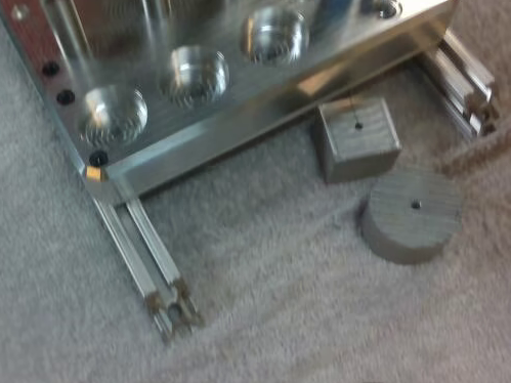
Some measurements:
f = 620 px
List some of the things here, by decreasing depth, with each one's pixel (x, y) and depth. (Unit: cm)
1. metal rail: [467, 89], 37.7 cm
2. silver metal block: [355, 139], 36.4 cm
3. black plastic part: [50, 69], 36.4 cm
4. black plastic part: [65, 97], 35.5 cm
5. metal rail: [166, 295], 34.7 cm
6. silver metal block: [410, 216], 34.5 cm
7. black plastic part: [98, 159], 33.9 cm

